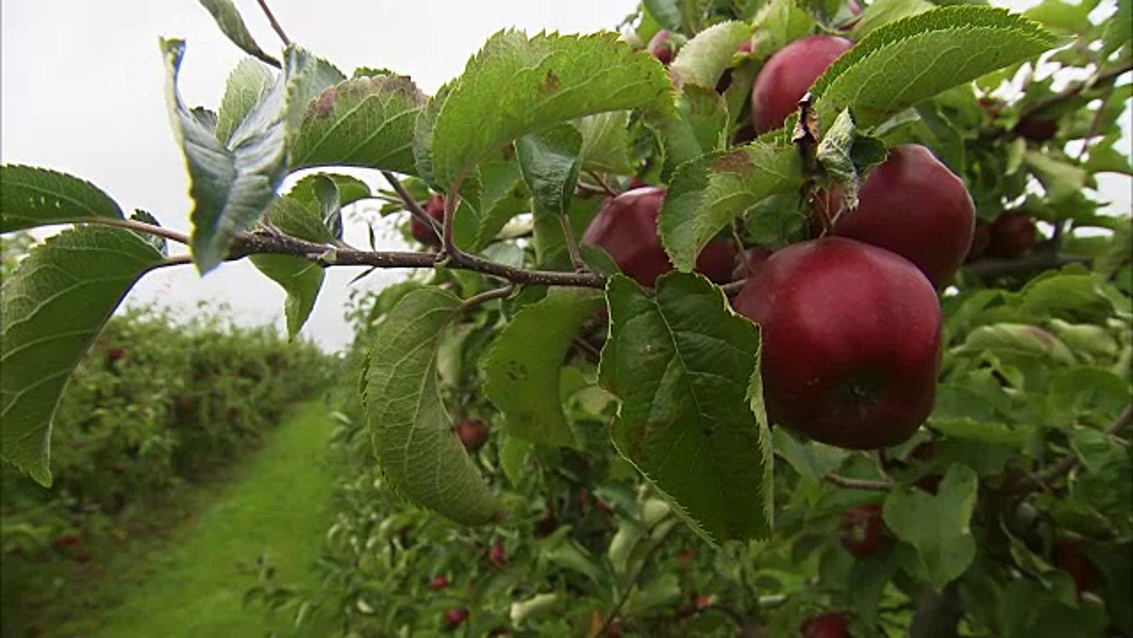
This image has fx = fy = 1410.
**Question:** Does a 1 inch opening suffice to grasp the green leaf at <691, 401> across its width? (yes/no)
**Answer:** No.

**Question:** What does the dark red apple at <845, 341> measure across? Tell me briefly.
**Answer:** Around 2.9 inches, I'd say.

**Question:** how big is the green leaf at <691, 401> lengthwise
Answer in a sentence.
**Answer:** I'd say 3.5 inches.

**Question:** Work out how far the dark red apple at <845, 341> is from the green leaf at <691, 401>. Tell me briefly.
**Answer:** Around 2.4 inches, point to point.

